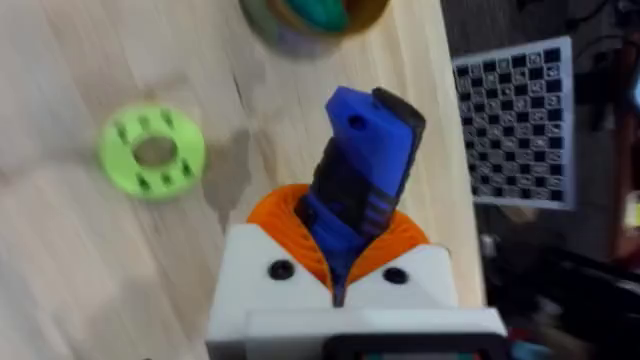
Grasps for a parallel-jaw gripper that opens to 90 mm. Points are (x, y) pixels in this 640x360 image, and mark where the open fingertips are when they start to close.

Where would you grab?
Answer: [[124, 200], [154, 149]]

